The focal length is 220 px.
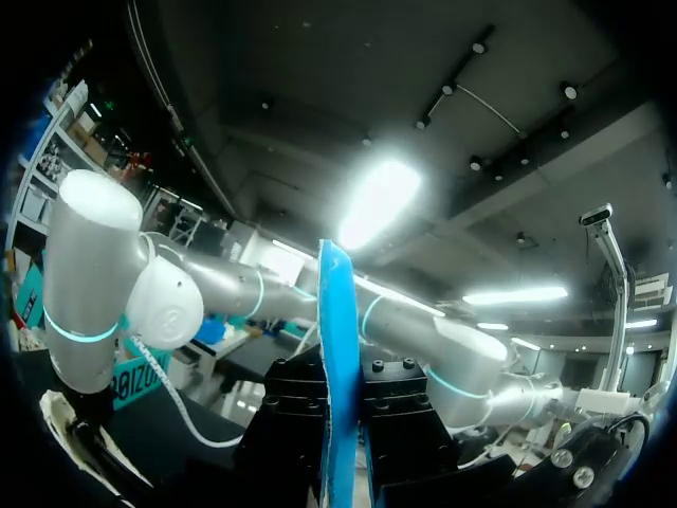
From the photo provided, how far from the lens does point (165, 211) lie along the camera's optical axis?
3.476 meters

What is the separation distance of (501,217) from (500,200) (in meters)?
0.840

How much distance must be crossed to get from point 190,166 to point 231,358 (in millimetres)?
4411

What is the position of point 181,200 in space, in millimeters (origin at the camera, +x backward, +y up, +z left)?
(-3831, 1336, 3615)

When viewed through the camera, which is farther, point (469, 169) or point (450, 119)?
point (469, 169)

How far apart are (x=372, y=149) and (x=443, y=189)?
1.113 meters

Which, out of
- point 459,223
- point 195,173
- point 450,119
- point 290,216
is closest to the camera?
point 450,119

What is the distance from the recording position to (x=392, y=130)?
2235 millimetres

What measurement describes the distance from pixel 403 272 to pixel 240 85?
5.681 metres

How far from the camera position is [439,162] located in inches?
93.45

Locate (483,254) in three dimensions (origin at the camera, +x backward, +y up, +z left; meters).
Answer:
(-3.286, 0.112, -2.356)

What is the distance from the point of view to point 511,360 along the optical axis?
472.5 centimetres

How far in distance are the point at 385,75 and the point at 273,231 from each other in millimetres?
5328

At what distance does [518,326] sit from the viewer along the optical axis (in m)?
5.308

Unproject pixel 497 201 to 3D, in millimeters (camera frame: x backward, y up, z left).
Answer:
(-2060, 679, -1739)

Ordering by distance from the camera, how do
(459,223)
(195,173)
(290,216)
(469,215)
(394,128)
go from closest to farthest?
(394,128) → (469,215) → (459,223) → (195,173) → (290,216)

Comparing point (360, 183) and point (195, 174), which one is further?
point (195, 174)

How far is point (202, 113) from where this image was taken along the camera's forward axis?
2.225 metres

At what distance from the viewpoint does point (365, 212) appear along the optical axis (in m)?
2.838

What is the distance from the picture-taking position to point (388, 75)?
1.542 m

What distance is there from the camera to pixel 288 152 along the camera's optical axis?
305.4cm

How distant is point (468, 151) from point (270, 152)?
320.5 centimetres
